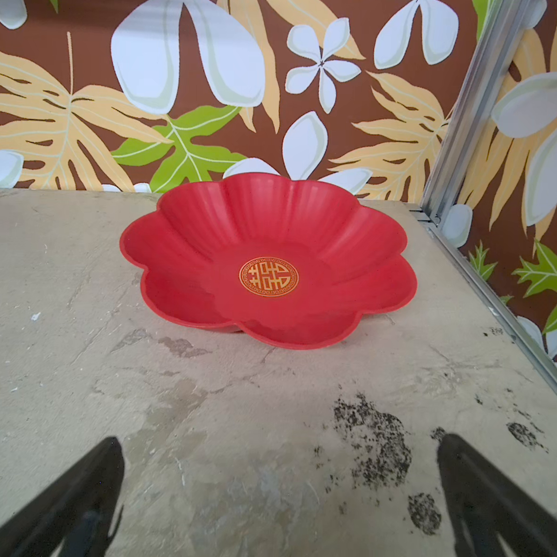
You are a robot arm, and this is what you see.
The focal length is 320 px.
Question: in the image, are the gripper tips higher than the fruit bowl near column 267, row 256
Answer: No.

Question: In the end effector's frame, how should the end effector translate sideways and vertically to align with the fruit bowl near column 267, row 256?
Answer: It's 0.8 cm left and 5.3 cm down in the gripper's frame.

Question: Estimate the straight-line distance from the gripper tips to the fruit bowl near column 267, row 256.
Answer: 26.6 cm in a straight line.

